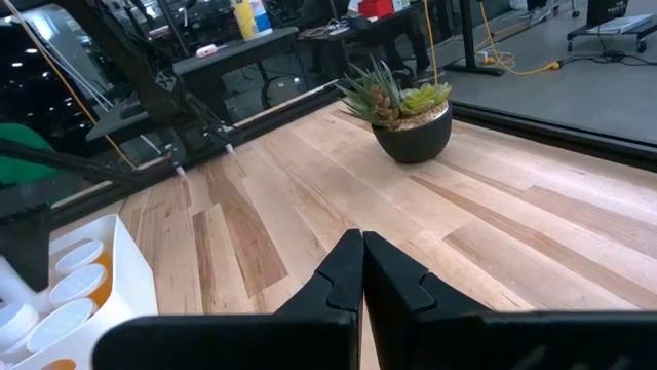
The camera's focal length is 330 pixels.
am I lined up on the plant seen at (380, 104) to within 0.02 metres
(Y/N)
N

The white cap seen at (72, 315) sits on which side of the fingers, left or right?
left

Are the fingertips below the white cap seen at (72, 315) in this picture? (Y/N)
N

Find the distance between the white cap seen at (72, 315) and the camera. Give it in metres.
0.252 metres

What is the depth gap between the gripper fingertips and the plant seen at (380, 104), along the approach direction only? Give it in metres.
0.308 metres

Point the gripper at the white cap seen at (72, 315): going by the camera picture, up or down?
down

